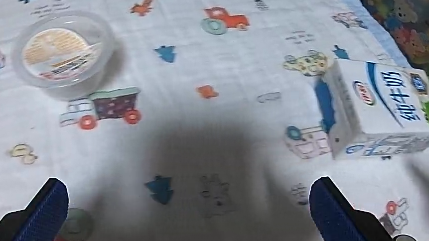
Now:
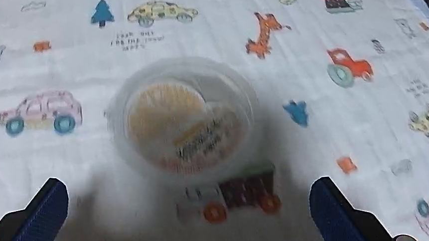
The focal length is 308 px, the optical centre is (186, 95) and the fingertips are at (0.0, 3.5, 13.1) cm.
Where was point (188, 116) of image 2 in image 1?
[70, 51]
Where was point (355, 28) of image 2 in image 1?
out of view
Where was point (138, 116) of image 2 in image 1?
[31, 50]
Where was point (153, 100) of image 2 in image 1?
[44, 41]
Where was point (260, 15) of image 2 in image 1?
out of view
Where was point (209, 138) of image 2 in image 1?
[79, 62]
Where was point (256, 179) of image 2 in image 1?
[122, 99]
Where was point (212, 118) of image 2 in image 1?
[88, 52]
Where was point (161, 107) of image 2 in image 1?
[49, 45]
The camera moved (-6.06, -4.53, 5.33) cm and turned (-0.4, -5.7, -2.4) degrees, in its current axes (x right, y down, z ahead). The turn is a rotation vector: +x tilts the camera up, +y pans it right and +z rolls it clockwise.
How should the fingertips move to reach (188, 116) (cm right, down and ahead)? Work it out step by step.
In image 1: (70, 51)
Lens distortion: too large to triangulate
Depth by eye ≈ 15.2 cm
Right of the camera = (x − centre x) × depth ÷ focal length = (188 − 186) × 15.2 ÷ 308 = 0.1 cm
Down from the camera = (y − centre y) × depth ÷ focal length = (116 − 95) × 15.2 ÷ 308 = 1.0 cm
Offset = (right, down, depth) − fingertips = (0.1, 1.0, 15.2) − (0.0, 3.5, 13.1) = (0.1, -2.5, 2.1) cm
Is that point where the fingertips would close? no
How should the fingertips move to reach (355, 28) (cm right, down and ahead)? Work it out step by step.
In image 1: out of view, so can't triangulate
Depth by eye ≈ 23.8 cm
Right of the camera ≈ 15.0 cm
Down from the camera ≈ -5.9 cm
Offset = (right, down, depth) − fingertips = (15.0, -5.9, 23.8) − (0.0, 3.5, 13.1) = (15.0, -9.4, 10.7) cm
Is that point where the fingertips would close? no
